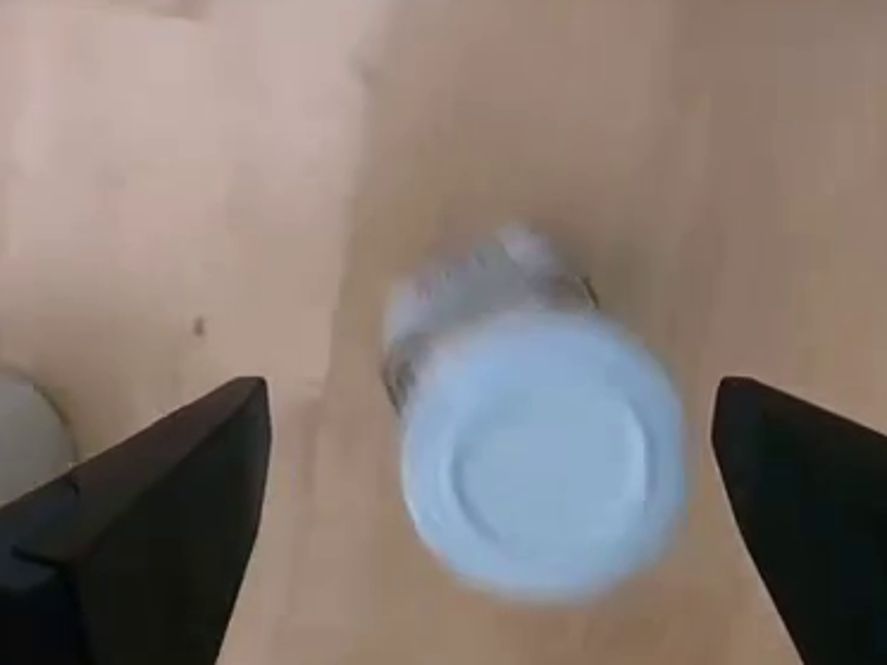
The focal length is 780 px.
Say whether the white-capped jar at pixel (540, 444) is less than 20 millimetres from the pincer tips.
yep
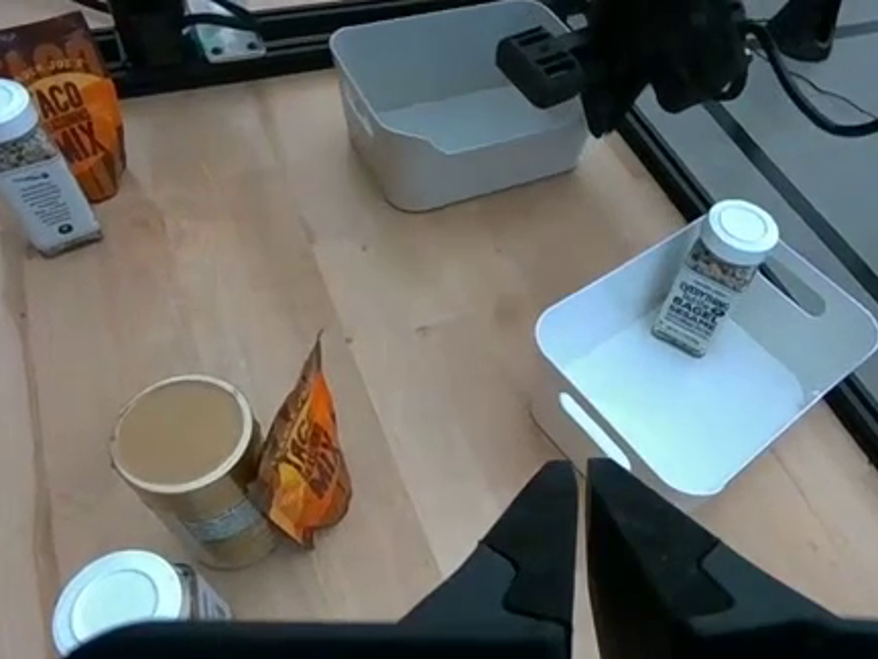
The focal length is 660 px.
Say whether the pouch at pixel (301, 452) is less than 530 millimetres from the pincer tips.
yep
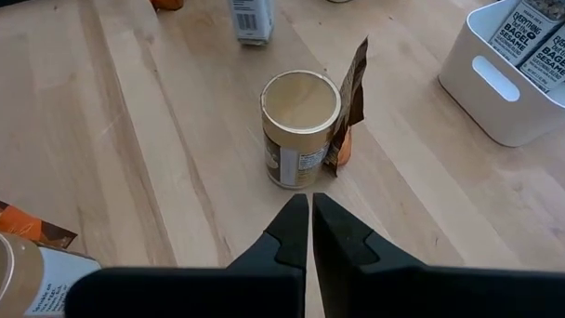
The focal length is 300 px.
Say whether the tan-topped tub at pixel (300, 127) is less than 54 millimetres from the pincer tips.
nope
